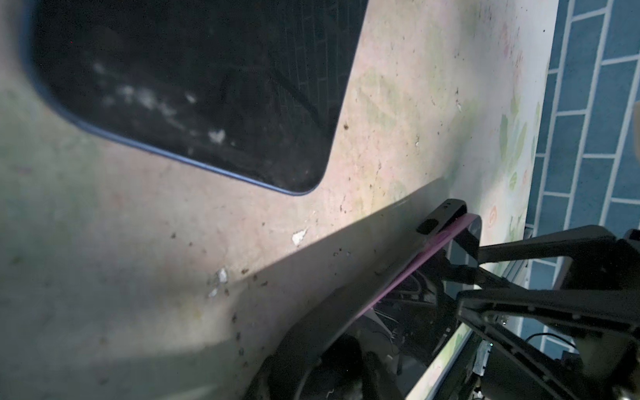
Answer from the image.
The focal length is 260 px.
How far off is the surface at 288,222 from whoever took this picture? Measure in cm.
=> 9.2
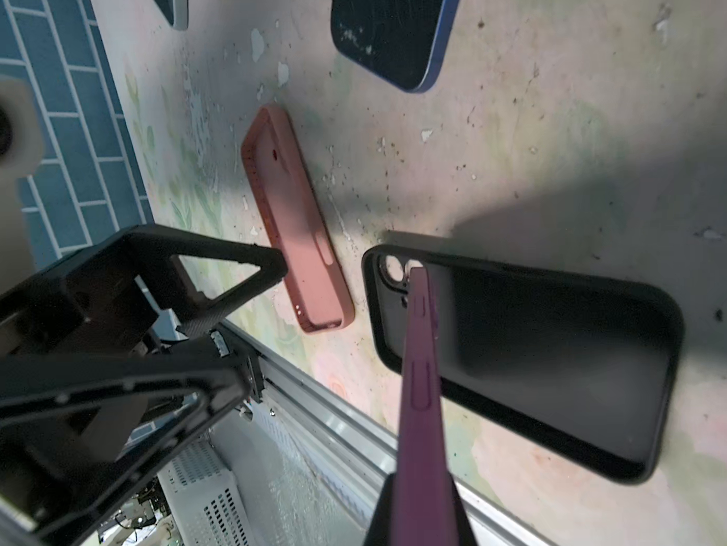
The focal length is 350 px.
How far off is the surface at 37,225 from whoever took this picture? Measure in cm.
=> 63.0
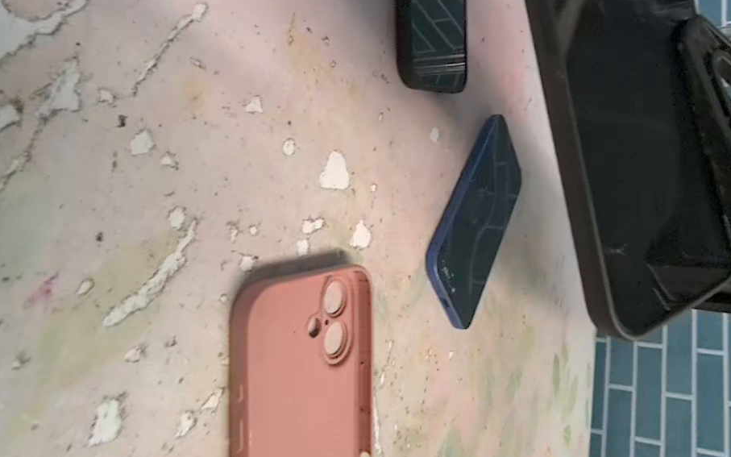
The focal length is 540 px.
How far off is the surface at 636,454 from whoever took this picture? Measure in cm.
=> 74.4
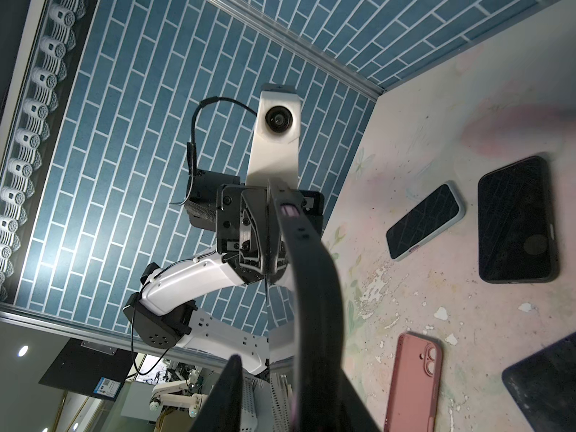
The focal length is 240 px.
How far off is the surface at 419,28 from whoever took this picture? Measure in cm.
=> 56.7
